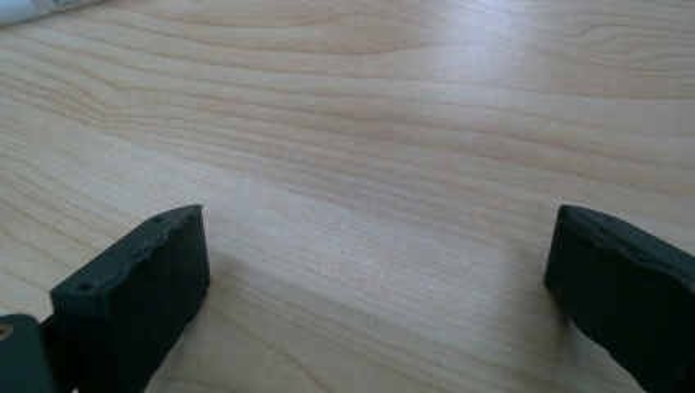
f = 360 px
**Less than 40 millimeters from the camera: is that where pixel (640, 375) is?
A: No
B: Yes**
A

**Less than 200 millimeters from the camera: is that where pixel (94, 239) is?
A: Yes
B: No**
A

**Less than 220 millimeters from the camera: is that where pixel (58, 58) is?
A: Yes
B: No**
A

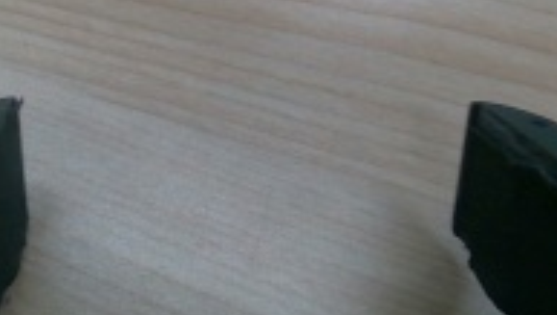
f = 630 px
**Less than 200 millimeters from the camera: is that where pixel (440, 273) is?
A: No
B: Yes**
B

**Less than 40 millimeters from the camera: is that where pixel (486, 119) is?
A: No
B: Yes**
A

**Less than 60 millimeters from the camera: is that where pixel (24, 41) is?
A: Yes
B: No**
B

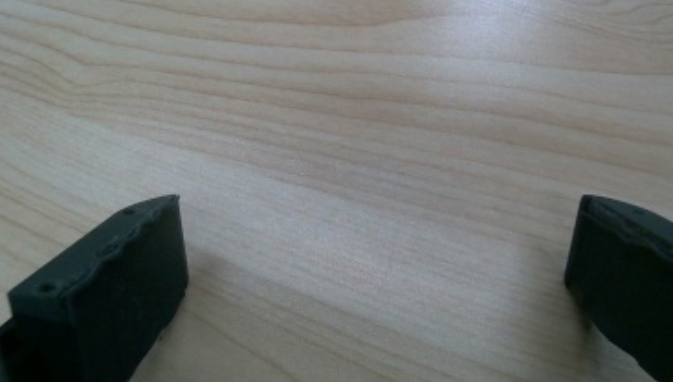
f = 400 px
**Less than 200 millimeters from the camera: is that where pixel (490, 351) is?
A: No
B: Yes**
B

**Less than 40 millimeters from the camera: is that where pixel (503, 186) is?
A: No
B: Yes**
A

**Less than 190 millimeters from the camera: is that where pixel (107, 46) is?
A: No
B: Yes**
B

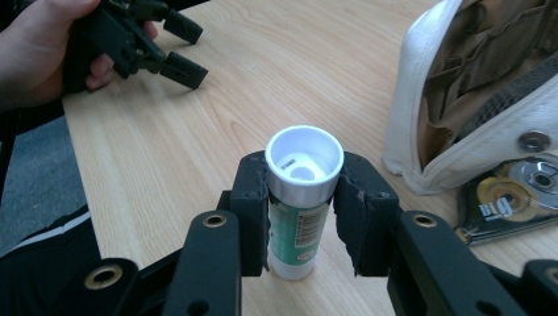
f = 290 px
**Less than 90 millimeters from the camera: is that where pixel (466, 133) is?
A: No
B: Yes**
A

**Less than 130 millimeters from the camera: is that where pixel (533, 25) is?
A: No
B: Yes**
A

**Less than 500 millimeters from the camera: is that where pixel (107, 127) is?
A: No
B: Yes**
B

